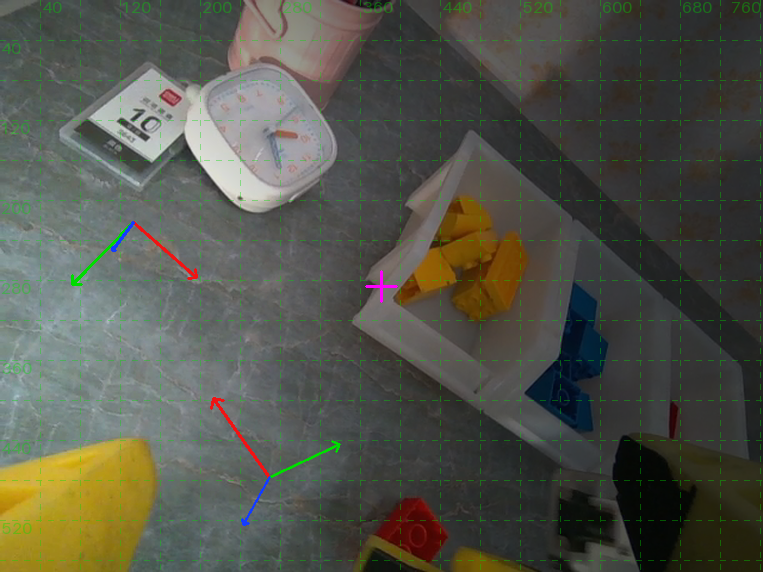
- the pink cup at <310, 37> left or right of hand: Left.
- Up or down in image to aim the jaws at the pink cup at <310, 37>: Up.
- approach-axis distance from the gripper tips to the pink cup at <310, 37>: 29.6 centimeters.
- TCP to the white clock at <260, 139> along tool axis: 26.6 centimeters.
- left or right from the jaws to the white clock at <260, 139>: Left.
